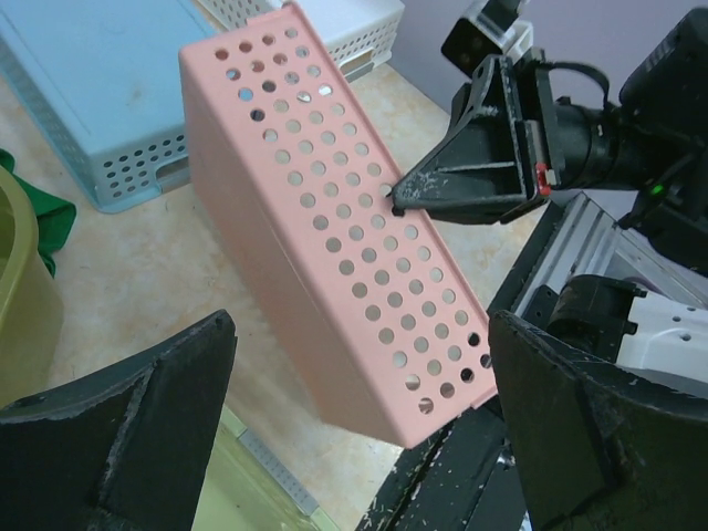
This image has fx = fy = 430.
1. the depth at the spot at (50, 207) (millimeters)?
~414 mm
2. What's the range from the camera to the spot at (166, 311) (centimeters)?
~42.5 cm
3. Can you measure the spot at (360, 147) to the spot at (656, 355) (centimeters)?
~33.2 cm
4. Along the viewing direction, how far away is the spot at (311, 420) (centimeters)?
~42.8 cm
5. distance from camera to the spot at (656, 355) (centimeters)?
~38.6 cm
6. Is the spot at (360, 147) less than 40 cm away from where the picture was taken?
yep
